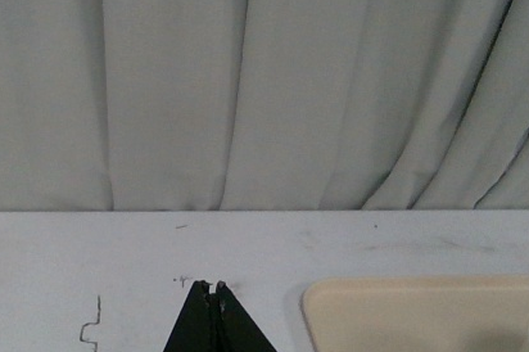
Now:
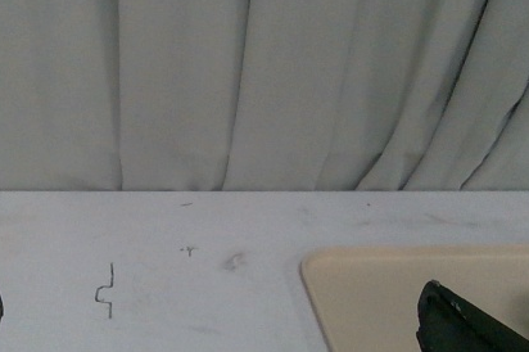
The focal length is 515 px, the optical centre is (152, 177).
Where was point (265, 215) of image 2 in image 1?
[264, 238]
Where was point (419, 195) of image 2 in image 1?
[429, 216]
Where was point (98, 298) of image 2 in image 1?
[82, 337]
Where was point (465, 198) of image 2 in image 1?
[480, 218]
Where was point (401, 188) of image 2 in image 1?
[410, 207]
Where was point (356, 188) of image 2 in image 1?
[362, 207]
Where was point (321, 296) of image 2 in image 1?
[324, 334]
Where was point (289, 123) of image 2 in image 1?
[290, 142]
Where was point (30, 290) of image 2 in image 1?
[10, 328]
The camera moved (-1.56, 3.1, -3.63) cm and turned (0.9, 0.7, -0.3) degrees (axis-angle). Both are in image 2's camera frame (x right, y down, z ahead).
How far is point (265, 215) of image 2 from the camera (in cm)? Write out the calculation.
In image 1: (264, 238)
Lens distortion: small
Corrected for the turn = (264, 238) rotated by (-0.9, -0.7, 0.3) degrees = (257, 247)
Disparity in y = 247 - 215 = 32 px
Pixels from centre = 247 - 177 = 70 px
Depth = (focal length * move down - pixels from centre * move ahead) / disparity = (515 * 3.1 - 70 * (-3.63)) / 32 = (1596.5 - (-254.1)) / 32 = 1850.6 / 32 = 57.8 cm
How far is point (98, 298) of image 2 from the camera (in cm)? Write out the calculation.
In image 1: (82, 337)
Lens distortion: small
Corrected for the turn = (82, 337) rotated by (-0.9, -0.7, 0.3) degrees = (74, 346)
Disparity in y = 346 - 298 = 48 px
Pixels from centre = 346 - 177 = 169 px
Depth = (focal length * move down - pixels from centre * move ahead) / disparity = (515 * 3.1 - 169 * (-3.63)) / 48 = (1596.5 - (-613.47)) / 48 = 2209.97 / 48 = 46.0 cm
